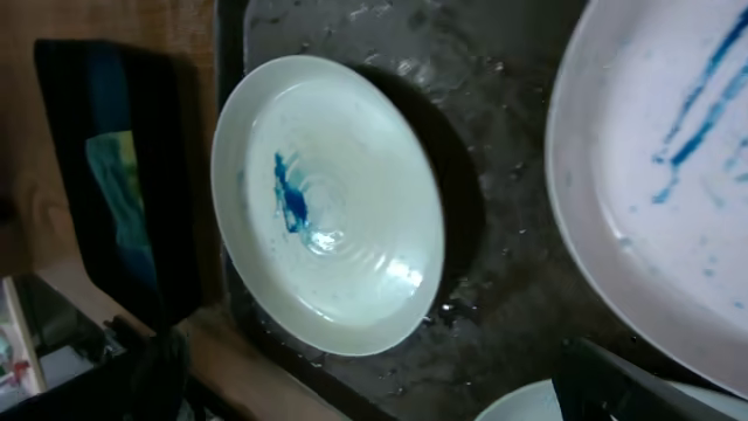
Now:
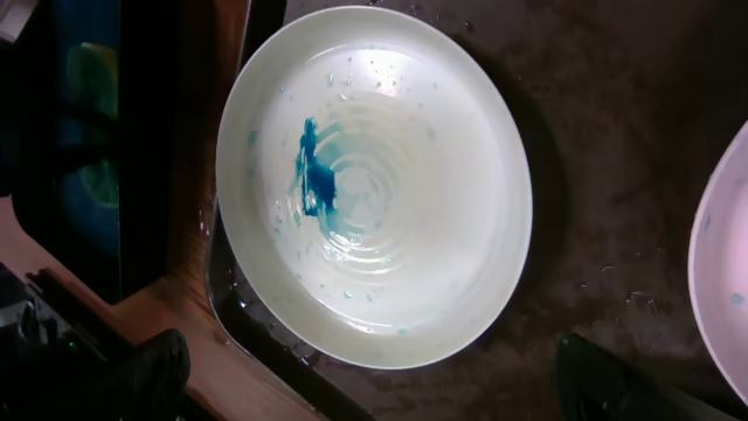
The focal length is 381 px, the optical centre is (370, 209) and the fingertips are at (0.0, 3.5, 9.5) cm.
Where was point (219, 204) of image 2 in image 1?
[222, 235]
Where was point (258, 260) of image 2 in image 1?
[263, 278]
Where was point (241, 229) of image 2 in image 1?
[244, 254]
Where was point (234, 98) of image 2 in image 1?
[217, 147]
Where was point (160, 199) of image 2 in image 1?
[184, 240]
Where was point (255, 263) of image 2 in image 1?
[259, 281]
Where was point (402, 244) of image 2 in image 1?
[364, 244]
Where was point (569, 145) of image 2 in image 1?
[468, 134]
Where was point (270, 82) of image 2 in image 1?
[243, 129]
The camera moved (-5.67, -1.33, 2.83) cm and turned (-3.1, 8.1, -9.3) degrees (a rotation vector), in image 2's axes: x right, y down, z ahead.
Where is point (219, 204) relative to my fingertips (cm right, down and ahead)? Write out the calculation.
Same point in image 1: (222, 235)
Lens distortion: small
Corrected for the turn = (222, 235) rotated by (3.1, -8.1, 9.3) degrees = (155, 185)
Parallax in x = 155 - 219 = -64 px
Pixels from centre = 155 - 370 = -215 px
Depth = (focal length · move right - pixels from centre · move ahead) / parallax = (381 · (-5.67) - (-215) · 2.83) / (-64) = (-2160.27 - (-608.45)) / (-64) = -1551.82 / (-64) = 24.2 cm
Right of the camera = (x - centre x) · depth / focal length = (219 - 370) · 24.2 / 381 = -9.6 cm
Down from the camera = (y - centre y) · depth / focal length = (204 - 209) · 24.2 / 381 = -0.3 cm
From the fingertips = (right, down, depth) - fingertips = (-9.6, -0.3, 24.2) - (0.0, 3.5, 9.5) = (-9.6, -3.8, 14.7) cm
Would the fingertips close on that exact spot? no
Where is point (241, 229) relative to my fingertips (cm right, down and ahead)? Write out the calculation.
Same point in image 1: (244, 254)
Lens distortion: small
Corrected for the turn = (244, 254) rotated by (3.1, -8.1, 9.3) degrees = (177, 209)
Parallax in x = 177 - 241 = -64 px
Pixels from centre = 177 - 370 = -193 px
Depth = (focal length · move right - pixels from centre · move ahead) / parallax = (381 · (-5.67) - (-193) · 2.83) / (-64) = (-2160.27 - (-546.19)) / (-64) = -1614.08 / (-64) = 25.2 cm
Right of the camera = (x - centre x) · depth / focal length = (241 - 370) · 25.2 / 381 = -8.5 cm
Down from the camera = (y - centre y) · depth / focal length = (229 - 209) · 25.2 / 381 = 1.3 cm
From the fingertips = (right, down, depth) - fingertips = (-8.5, 1.3, 25.2) - (0.0, 3.5, 9.5) = (-8.5, -2.2, 15.7) cm
Would the fingertips close on that exact spot? no
